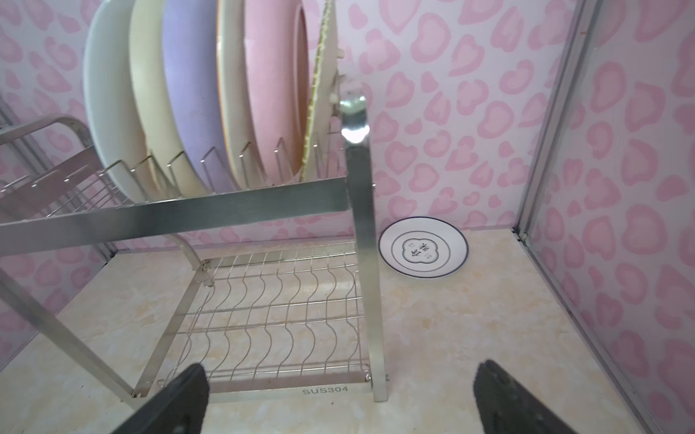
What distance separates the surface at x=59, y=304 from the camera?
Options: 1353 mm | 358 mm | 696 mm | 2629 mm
696 mm
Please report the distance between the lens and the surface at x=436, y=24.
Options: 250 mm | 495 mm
495 mm
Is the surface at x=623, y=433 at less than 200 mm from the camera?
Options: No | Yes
No
